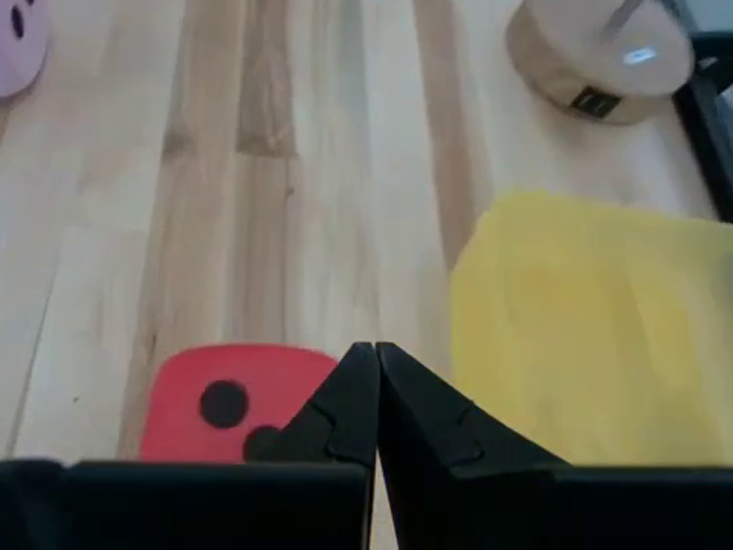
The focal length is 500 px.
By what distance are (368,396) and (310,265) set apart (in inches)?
8.44

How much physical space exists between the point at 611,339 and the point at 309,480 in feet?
1.080

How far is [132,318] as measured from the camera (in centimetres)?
24.9

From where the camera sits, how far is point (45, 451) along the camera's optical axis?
8.44 inches

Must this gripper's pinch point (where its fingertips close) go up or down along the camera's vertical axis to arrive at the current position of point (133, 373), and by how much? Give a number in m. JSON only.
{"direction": "down", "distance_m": 0.030}

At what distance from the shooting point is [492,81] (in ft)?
1.288

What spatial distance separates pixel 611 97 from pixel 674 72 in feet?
0.210

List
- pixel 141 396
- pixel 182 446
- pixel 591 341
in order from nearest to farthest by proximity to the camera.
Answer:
pixel 182 446 < pixel 141 396 < pixel 591 341

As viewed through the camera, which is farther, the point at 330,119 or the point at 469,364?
the point at 330,119

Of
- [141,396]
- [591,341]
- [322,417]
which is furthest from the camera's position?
[591,341]

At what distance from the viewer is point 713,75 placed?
1.490ft

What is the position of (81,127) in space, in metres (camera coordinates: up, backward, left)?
(0.088, -0.284, 0.170)

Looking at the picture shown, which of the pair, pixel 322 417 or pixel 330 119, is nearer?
pixel 322 417

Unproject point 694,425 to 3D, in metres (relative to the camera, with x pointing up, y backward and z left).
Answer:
(-0.091, -0.313, -0.196)

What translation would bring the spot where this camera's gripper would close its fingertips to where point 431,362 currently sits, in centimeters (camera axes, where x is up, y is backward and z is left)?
(-3.1, -17.4, -3.4)

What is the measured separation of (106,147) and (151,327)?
0.116 metres

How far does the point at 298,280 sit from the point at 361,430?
219 millimetres

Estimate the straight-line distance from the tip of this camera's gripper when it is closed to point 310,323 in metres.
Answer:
0.168

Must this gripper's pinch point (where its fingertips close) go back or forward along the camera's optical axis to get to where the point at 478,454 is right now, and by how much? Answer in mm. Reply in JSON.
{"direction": "back", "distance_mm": 48}

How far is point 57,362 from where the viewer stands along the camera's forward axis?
9.06 inches

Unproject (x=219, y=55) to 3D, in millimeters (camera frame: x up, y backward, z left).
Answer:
(150, -333, 101)

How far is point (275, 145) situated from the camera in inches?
12.42

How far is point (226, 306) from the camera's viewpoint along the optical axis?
26.5 centimetres

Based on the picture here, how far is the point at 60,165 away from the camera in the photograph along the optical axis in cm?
27.1

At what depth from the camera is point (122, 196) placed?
10.79 inches

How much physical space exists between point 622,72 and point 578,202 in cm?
17.5

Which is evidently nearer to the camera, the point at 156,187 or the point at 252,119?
the point at 156,187
